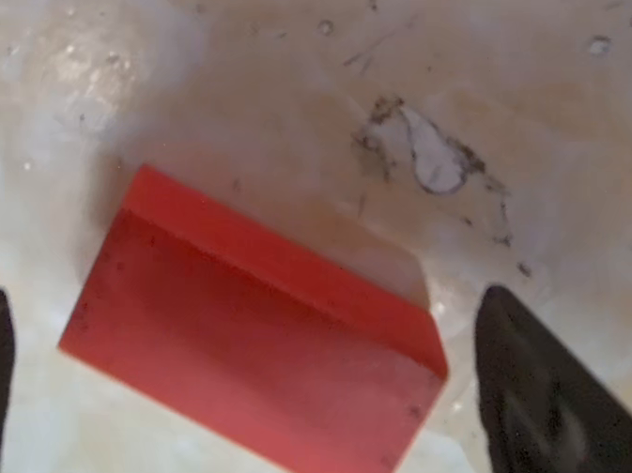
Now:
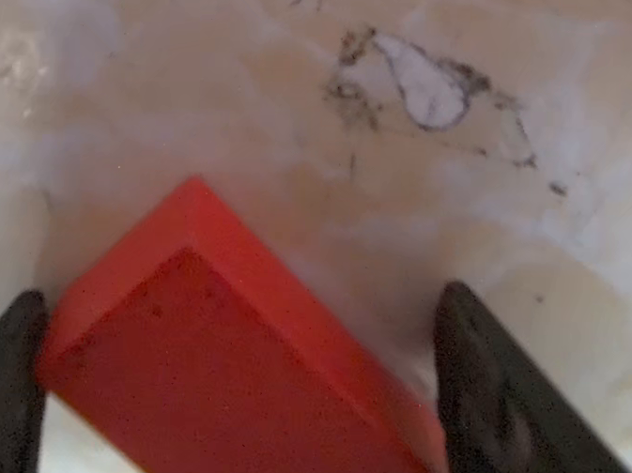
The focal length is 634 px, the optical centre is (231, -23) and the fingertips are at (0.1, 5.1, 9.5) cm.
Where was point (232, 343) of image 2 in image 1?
[238, 304]
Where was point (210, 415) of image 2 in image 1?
[211, 366]
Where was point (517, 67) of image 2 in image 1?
[510, 160]
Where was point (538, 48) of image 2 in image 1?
[529, 149]
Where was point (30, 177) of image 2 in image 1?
[111, 145]
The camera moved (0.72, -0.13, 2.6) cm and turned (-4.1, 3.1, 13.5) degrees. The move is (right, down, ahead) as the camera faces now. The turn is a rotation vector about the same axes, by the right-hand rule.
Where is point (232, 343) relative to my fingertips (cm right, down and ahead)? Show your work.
Same point in image 1: (238, 304)
Lens distortion: small
With the camera's turn undone = (238, 304) rotated by (4.1, -3.1, -13.5) degrees = (273, 242)
Parallax in y = 242 - 343 = -101 px
Pixels from centre = 242 - (-23) = 265 px
Depth = (focal length * move down - pixels from centre * move ahead) / parallax = (634 * (-0.13) - 265 * 2.6) / (-101) = (-82.42 - 689) / (-101) = -771.42 / (-101) = 7.6 cm
Right of the camera: about 0.0 cm
Down from the camera: about 4.1 cm
From the fingertips = (right, down, depth) - fingertips = (0.0, 4.1, 7.6) - (0.1, 5.1, 9.5) = (-0.1, -1.0, -1.9) cm
If I closed now, would that point be between the fingertips? maybe
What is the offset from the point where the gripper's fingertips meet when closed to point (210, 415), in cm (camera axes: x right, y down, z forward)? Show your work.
Same point in image 1: (211, 366)
Lens distortion: small
With the camera's turn undone = (211, 366) rotated by (4.1, -3.1, -13.5) degrees = (261, 304)
Parallax in y = 304 - 415 = -111 px
Pixels from centre = 304 - (-23) = 327 px
Depth = (focal length * move down - pixels from centre * move ahead) / parallax = (634 * (-0.13) - 327 * 2.6) / (-111) = (-82.42 - 850.2) / (-111) = -932.62 / (-111) = 8.4 cm
Right of the camera: about -0.3 cm
Down from the camera: about 5.4 cm
From the fingertips = (right, down, depth) - fingertips = (-0.3, 5.4, 8.4) - (0.1, 5.1, 9.5) = (-0.4, 0.3, -1.1) cm
If I closed now, would that point be between the fingertips? yes
